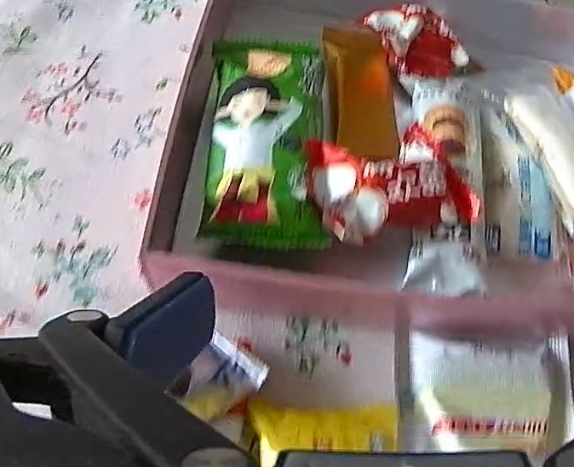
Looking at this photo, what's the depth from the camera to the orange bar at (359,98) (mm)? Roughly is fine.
approx. 325 mm
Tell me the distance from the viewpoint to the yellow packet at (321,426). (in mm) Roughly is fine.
approx. 242 mm
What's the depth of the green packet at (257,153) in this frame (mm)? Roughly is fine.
approx. 262 mm
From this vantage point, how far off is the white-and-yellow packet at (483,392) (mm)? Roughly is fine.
approx. 257 mm
